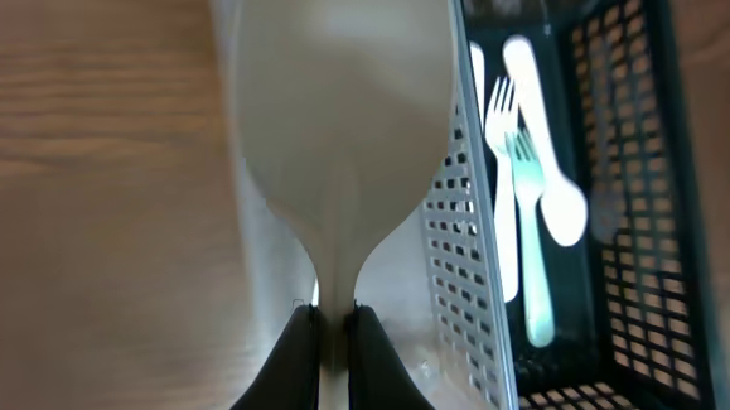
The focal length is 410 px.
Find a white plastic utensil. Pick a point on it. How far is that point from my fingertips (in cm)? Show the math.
Where the fingertips would meet: at (326, 328), depth ≈ 9.5 cm
White plastic utensil: at (562, 203), depth ≈ 29.8 cm
Ahead = object depth − fingertip depth = 29.8 − 9.5 = 20.3 cm
Right of the fingertips ≈ 17.1 cm
Down from the fingertips ≈ -1.9 cm
Straight-line distance = √(ahead² + right² + down²) = √(20.3² + 17.1² + (-1.9)²) = 26.6 cm
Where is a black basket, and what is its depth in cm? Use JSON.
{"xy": [633, 355], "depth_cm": 26.8}
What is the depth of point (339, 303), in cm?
9.4
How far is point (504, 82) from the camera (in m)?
0.30
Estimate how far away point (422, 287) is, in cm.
29.7
